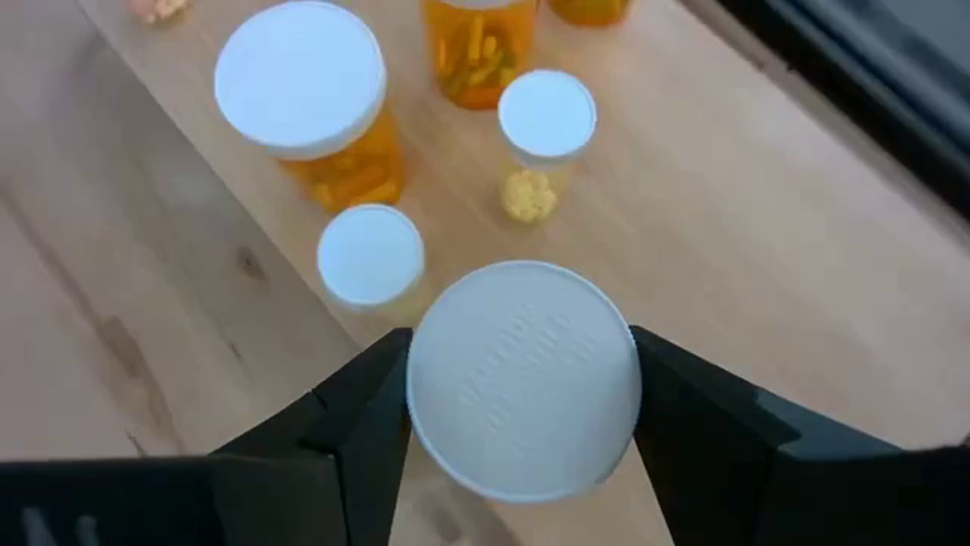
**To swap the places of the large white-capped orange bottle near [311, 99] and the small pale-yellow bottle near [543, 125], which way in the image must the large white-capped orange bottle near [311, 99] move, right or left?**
right

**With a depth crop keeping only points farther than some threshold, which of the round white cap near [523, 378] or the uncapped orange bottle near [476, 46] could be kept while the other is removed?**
the uncapped orange bottle

